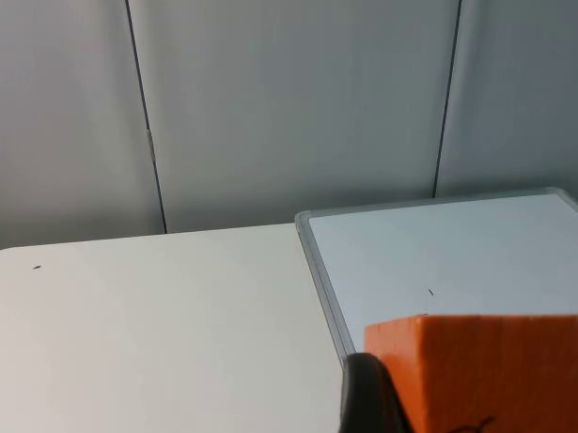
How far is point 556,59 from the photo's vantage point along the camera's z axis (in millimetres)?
769

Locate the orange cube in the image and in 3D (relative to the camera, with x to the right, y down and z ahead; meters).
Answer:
(484, 378), at (0.033, 0.028, 0.098)

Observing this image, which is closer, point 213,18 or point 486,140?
point 213,18

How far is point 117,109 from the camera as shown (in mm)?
758

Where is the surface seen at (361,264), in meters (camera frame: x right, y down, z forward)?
(0.090, 0.059, 0.711)

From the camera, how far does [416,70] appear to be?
764 mm

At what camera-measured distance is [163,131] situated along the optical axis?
78.3 cm

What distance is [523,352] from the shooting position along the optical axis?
0.328 ft

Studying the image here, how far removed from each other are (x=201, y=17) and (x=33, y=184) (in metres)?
0.330

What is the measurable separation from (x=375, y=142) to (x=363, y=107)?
57 mm

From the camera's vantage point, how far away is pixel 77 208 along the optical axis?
2.727ft

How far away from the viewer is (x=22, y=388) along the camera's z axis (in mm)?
566

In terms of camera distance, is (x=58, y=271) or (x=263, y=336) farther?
(x=58, y=271)

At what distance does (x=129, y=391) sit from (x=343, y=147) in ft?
1.440

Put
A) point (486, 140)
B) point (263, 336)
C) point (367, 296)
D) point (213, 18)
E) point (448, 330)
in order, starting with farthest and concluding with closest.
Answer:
point (486, 140) > point (213, 18) > point (367, 296) > point (263, 336) > point (448, 330)

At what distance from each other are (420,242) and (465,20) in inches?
11.20

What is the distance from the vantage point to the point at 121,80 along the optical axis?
29.04 inches

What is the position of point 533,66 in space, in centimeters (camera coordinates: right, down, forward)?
(32.2, -19.8, 77.2)
